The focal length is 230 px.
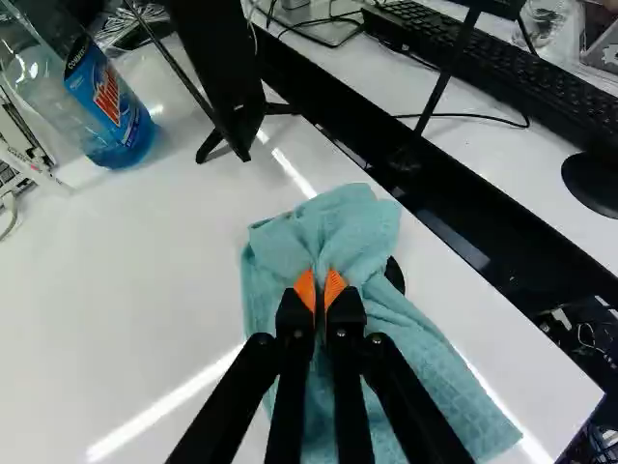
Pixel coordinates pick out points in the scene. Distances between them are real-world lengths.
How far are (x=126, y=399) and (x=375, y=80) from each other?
467 mm

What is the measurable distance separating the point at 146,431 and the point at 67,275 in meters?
0.18

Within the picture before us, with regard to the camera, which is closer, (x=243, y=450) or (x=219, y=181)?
(x=243, y=450)

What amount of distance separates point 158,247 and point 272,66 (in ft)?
1.22

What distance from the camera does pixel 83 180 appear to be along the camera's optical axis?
29.6 centimetres

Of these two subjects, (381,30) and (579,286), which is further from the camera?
(381,30)

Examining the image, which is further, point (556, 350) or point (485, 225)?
point (485, 225)

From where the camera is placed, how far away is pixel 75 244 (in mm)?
253

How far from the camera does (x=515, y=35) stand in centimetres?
36.4

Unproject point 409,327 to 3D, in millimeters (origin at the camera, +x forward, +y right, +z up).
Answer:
(180, 72, -68)

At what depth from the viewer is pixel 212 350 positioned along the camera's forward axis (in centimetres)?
19.8

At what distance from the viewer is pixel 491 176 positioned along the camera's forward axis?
0.26 m

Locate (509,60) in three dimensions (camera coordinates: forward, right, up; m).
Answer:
(0.306, 0.262, 0.247)

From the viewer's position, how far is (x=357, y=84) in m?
0.34

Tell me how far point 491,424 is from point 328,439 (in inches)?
4.38

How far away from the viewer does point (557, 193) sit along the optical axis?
24.2 cm

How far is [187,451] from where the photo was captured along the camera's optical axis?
3.03 inches
